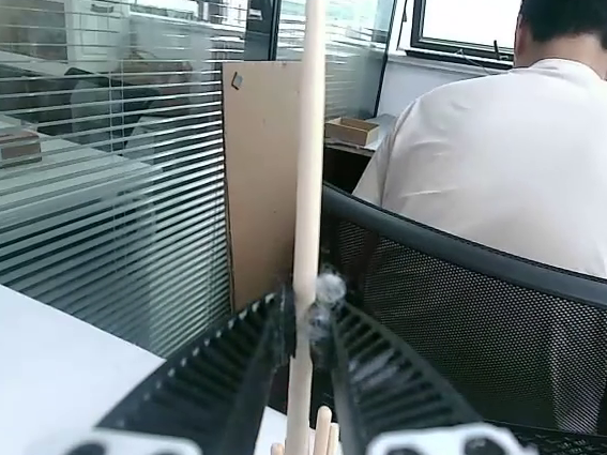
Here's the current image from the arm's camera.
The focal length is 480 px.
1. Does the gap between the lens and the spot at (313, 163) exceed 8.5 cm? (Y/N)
Y
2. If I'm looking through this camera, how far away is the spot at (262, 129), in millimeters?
It's 1205 mm away.
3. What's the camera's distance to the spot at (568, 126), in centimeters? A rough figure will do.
64 cm, roughly.
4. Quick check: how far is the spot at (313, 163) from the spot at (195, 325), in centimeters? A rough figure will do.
Estimated: 126 cm.
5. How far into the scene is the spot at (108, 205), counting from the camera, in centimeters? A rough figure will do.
Looks like 99 cm.
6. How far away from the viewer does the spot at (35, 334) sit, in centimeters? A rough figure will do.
Maybe 54 cm.
